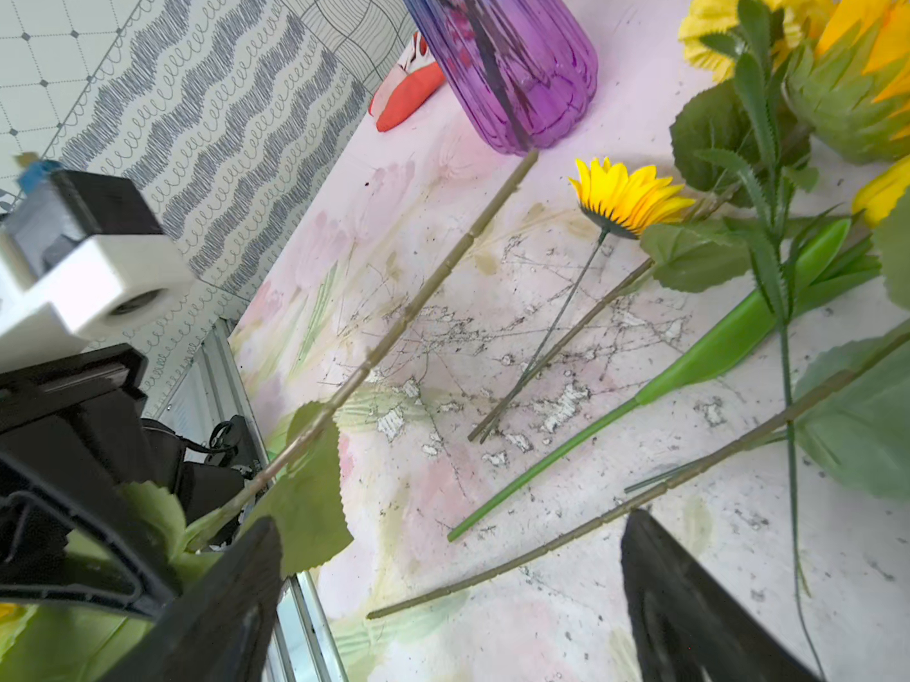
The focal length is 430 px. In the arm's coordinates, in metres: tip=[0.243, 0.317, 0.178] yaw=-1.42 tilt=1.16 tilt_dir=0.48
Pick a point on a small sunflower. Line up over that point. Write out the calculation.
Small sunflower: pixel (624, 201)
Where the gripper would land: (654, 572)
Error right in the picture ≈ 0.038 m, after correcting for the viewing angle (in raw pixels, the point is left of the landing spot)
Error up in the picture ≈ 0.166 m
Picture right, in the arm's axes = (cos(yaw), sin(yaw)) = (cos(-1.42), sin(-1.42)) = (0.150, -0.989)
Picture up, in the arm's axes = (-sin(yaw), cos(yaw)) = (0.989, 0.150)
Move = error right * picture right + error up * picture up = 0.038 * (0.150, -0.989) + 0.166 * (0.989, 0.150) = (0.170, -0.013) m
New position = tip + move = (0.243, 0.317) + (0.170, -0.013) = (0.413, 0.304) m
Length of the move = sqrt(0.170^2 + (-0.013)^2) = 0.170 m
Lined up before moving (within 0.02 m)? 0.170 >= 0.02, so no
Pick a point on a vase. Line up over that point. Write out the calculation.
Vase: pixel (496, 22)
Where the gripper would land: (654, 572)
Error right in the picture ≈ 0.004 m
Error up in the picture ≈ 0.275 m
Picture right, in the arm's axes = (cos(yaw), sin(yaw)) = (cos(-1.42), sin(-1.42)) = (0.150, -0.989)
Picture up, in the arm's axes = (-sin(yaw), cos(yaw)) = (0.989, 0.150)
Move = error right * picture right + error up * picture up = 0.004 * (0.150, -0.989) + 0.275 * (0.989, 0.150) = (0.273, 0.037) m
New position = tip + move = (0.243, 0.317) + (0.273, 0.037) = (0.516, 0.354) m
Length of the move = sqrt(0.273^2 + 0.037^2) = 0.275 m
Lined up before moving (within 0.02 m)? 0.275 >= 0.02, so no
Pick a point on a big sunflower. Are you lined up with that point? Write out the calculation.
Big sunflower: pixel (882, 105)
Where the gripper would land: (654, 572)
Error right in the picture ≈ 0.143 m
Error up in the picture ≈ 0.148 m
Picture right, in the arm's axes = (cos(yaw), sin(yaw)) = (cos(-1.42), sin(-1.42)) = (0.150, -0.989)
Picture up, in the arm's axes = (-sin(yaw), cos(yaw)) = (0.989, 0.150)
Move = error right * picture right + error up * picture up = 0.143 * (0.150, -0.989) + 0.148 * (0.989, 0.150) = (0.168, -0.119) m
New position = tip + move = (0.243, 0.317) + (0.168, -0.119) = (0.411, 0.198) m
Length of the move = sqrt(0.168^2 + (-0.119)^2) = 0.206 m
Lined up (within 0.02 m)? 0.206 >= 0.02, so no
